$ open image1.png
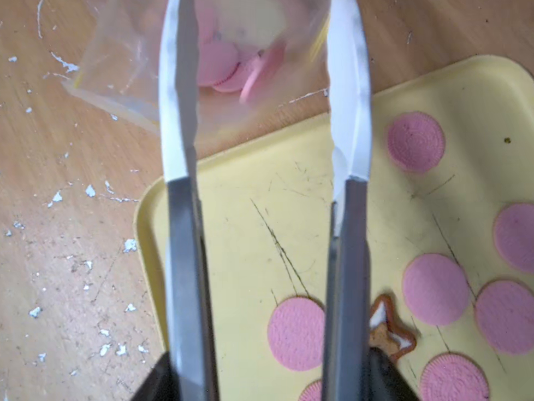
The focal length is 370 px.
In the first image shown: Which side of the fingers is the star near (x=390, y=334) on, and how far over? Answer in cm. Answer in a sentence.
For the fingers to line up with the star near (x=390, y=334), the hand should shift 8.1 centimeters to the right.
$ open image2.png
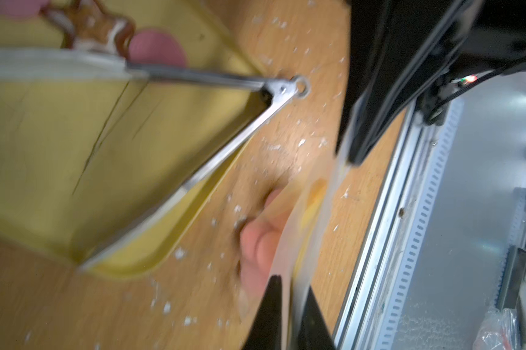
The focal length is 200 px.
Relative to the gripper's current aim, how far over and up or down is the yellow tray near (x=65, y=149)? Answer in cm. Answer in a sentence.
To point right at the yellow tray near (x=65, y=149), I need to shift 16.8 centimeters to the left and 3.0 centimeters up.
